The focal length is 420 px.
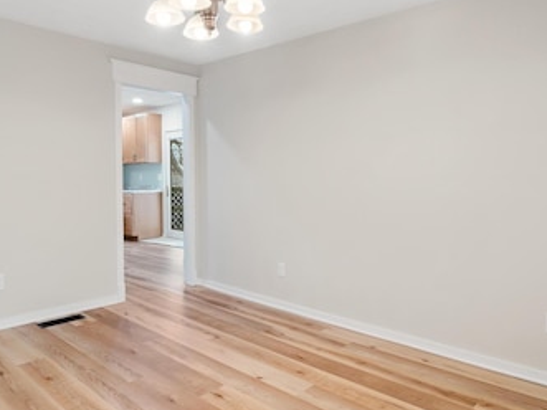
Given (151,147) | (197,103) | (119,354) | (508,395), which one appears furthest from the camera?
(151,147)

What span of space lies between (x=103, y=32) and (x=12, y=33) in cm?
68

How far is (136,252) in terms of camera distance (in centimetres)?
682

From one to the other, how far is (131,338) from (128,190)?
18.5ft

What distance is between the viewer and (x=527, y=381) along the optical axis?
2.57 metres

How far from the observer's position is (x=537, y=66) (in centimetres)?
243

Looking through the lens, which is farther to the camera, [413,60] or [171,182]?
[171,182]

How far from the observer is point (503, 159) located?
8.53ft

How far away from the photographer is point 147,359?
2.85 meters

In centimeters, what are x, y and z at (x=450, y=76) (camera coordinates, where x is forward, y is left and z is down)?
(277, -120, -87)

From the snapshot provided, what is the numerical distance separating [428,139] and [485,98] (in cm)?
44

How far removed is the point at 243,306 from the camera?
398 centimetres

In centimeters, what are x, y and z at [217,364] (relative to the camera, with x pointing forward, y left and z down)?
(278, 36, 102)

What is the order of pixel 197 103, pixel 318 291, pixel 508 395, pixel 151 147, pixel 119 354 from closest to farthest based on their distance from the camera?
pixel 508 395 → pixel 119 354 → pixel 318 291 → pixel 197 103 → pixel 151 147

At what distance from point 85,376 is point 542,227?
2.89m

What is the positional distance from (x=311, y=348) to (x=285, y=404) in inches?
30.5

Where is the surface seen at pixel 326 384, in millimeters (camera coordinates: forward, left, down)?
(2535, -314, 1046)

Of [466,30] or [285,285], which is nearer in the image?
[466,30]

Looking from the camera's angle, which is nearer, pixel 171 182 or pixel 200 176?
pixel 200 176

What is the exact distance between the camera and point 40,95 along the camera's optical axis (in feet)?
11.4

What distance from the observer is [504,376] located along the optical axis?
264cm

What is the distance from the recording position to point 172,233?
26.8 feet

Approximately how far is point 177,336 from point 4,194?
179 centimetres
